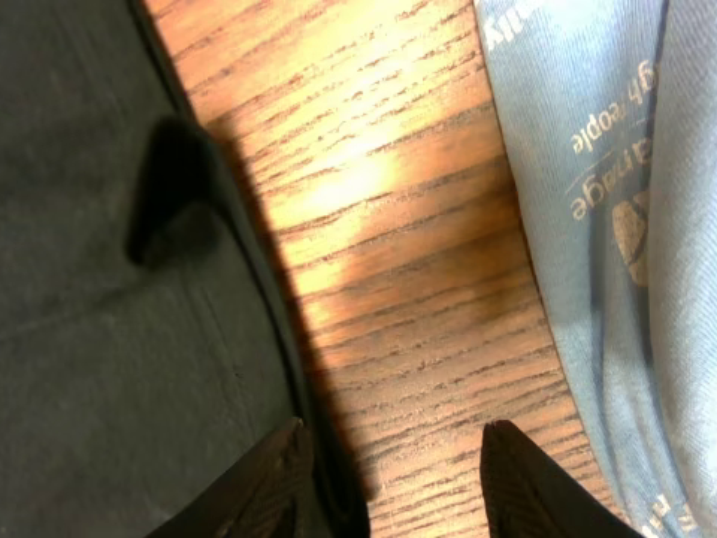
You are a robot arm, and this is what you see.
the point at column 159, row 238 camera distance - 12.5 cm
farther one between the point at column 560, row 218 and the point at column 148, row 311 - The point at column 148, row 311
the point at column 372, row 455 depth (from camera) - 13.4 cm
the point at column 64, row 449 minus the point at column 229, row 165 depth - 2.6 cm
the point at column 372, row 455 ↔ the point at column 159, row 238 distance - 8.0 cm
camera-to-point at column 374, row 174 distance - 11.4 cm
